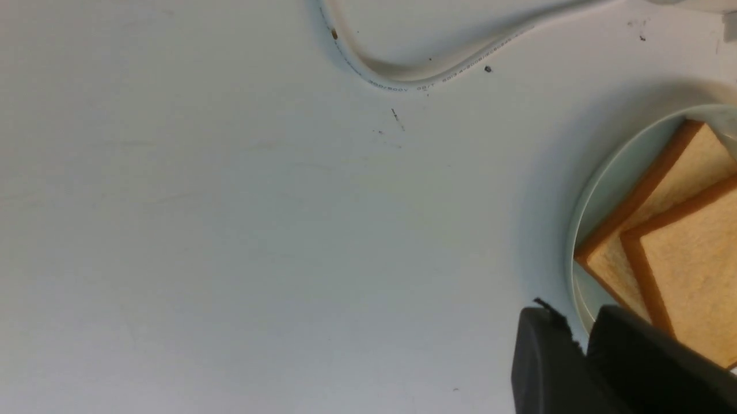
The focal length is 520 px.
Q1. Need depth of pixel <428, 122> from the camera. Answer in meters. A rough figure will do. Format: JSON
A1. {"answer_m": 0.31}

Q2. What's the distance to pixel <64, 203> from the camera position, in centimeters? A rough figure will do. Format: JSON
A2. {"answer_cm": 28}

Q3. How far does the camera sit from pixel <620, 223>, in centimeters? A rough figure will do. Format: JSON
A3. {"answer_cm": 32}

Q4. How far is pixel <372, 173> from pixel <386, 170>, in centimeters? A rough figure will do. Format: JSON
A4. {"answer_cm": 1}

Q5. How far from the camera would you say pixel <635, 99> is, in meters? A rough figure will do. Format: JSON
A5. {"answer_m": 0.33}

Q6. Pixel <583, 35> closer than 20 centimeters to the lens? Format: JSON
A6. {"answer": false}

